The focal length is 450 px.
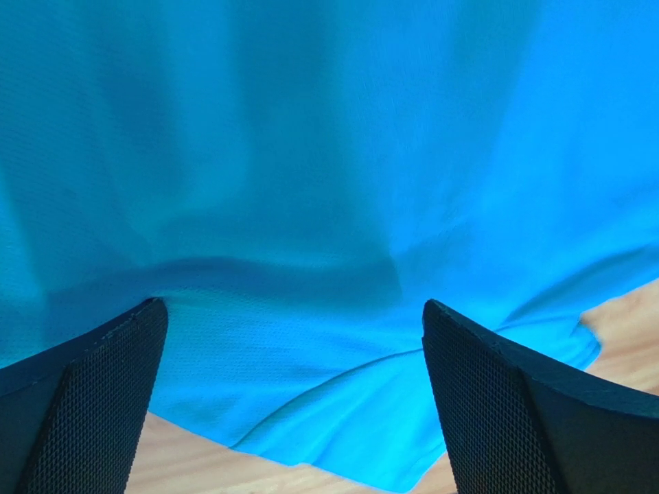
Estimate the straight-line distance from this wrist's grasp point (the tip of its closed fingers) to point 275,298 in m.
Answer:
0.01

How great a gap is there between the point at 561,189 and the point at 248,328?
12.9 cm

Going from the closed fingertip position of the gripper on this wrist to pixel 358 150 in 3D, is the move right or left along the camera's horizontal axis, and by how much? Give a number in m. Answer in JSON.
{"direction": "right", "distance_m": 0.021}

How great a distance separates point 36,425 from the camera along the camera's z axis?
7.1cm

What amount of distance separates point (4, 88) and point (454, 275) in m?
0.16

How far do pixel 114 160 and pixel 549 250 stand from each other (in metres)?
0.17

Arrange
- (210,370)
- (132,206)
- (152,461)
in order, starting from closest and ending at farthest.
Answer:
(132,206) → (210,370) → (152,461)

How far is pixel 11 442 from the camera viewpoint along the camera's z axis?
0.212 feet

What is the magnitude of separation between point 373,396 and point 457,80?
0.476 feet

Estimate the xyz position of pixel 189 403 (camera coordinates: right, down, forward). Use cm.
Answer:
(-5.7, 6.4, 17.7)

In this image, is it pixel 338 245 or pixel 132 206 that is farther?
pixel 338 245

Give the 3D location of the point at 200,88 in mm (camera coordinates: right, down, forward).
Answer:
(-33, -41, 112)

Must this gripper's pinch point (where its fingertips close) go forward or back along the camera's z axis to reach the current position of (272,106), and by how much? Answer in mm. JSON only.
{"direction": "back", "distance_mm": 27}

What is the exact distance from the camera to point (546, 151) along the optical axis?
0.16 m

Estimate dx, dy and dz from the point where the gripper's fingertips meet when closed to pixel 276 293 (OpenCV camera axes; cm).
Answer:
(-0.6, -0.4, 0.6)

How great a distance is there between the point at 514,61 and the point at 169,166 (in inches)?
4.17

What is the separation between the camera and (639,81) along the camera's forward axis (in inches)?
6.20

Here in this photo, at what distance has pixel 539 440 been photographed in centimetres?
8.0

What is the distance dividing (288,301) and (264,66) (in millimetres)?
79

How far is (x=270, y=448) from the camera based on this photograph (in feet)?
0.69

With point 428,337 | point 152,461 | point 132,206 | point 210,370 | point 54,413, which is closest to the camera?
point 54,413

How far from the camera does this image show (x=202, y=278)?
0.14m

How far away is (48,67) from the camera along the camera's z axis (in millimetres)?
99

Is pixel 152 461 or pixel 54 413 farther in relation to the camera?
pixel 152 461

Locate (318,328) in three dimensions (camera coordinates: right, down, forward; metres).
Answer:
(-0.005, 0.031, 0.170)

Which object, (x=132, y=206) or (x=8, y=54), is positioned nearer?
(x=8, y=54)

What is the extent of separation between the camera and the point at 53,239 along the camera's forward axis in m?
0.12
